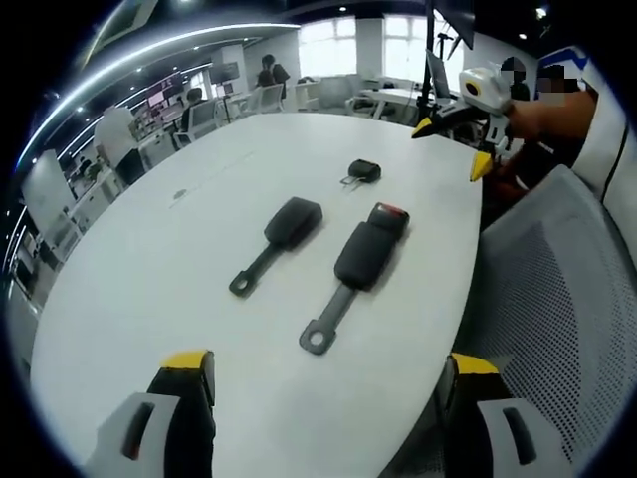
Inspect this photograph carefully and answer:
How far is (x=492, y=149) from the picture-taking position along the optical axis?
0.656 ft

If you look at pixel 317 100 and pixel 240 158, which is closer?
pixel 240 158

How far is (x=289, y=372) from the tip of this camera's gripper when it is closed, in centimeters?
8.4

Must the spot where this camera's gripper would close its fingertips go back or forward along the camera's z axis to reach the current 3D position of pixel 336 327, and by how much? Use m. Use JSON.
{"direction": "forward", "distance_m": 0.081}

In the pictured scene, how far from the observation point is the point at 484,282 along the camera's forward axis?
0.226 metres

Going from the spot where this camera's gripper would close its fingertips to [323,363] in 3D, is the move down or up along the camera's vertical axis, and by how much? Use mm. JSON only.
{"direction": "down", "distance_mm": 43}

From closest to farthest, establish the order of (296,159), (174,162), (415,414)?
(415,414) → (296,159) → (174,162)

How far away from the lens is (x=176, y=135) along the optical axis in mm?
1619

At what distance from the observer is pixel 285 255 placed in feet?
0.850

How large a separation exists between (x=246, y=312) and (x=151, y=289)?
170 mm

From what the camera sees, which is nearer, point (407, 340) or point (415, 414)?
point (415, 414)

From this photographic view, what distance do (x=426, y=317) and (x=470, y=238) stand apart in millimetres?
155

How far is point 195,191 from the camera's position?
1.284 feet

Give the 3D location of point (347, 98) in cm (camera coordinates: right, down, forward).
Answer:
(23.9, -182.7, 199.6)

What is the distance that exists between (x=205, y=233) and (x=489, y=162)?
1.419 ft

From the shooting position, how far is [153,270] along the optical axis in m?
0.250

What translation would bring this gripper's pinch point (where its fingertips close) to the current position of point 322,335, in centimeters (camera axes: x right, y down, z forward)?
(-0.8, 2.0, 7.5)

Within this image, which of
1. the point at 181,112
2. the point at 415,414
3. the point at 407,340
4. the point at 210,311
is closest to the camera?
the point at 415,414

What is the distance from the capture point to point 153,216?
34.9 cm

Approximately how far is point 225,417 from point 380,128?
0.745 m

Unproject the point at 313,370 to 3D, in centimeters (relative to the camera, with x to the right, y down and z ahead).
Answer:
(-1.3, 10.7, 17.0)

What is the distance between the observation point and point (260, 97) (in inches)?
69.45

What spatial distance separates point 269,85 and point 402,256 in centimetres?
264.3

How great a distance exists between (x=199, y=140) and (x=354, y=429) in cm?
101.5

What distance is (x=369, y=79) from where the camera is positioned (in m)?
2.960

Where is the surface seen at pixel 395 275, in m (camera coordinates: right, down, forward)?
(0.078, 0.026, 0.231)

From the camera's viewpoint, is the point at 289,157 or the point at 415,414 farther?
the point at 289,157
